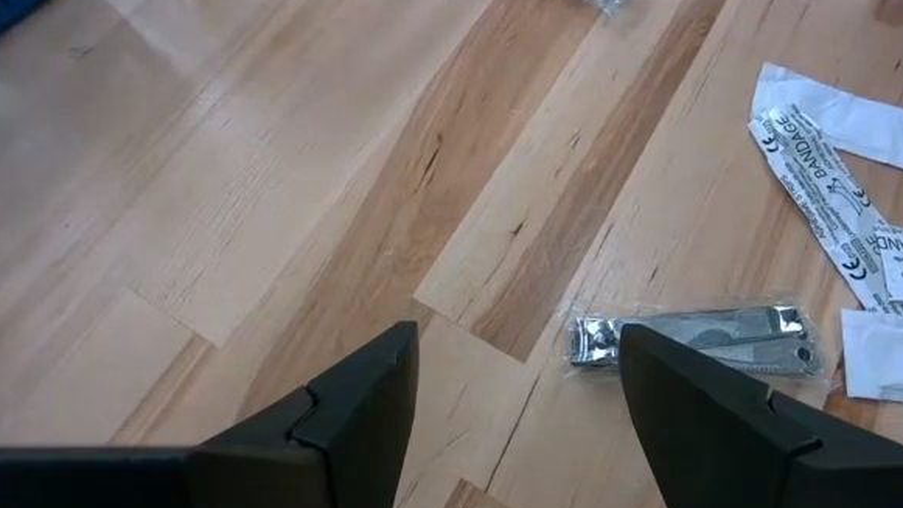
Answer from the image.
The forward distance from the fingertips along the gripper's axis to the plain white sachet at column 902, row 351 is 4.6 cm.
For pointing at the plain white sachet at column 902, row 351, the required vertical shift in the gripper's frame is down.
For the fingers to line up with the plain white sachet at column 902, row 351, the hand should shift 12.9 cm to the right.
